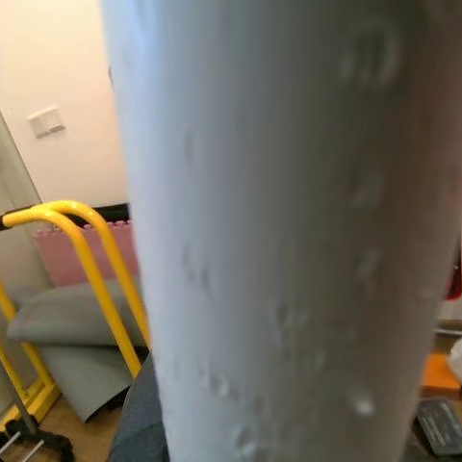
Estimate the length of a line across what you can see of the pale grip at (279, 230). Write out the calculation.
Physical size ≈ 5.5 cm
Endpoints: (134, 230), (460, 230)
Apparent size = 460 - 134 = 326 px
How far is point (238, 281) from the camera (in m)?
0.051
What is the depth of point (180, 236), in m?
0.054
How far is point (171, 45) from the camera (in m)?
0.061
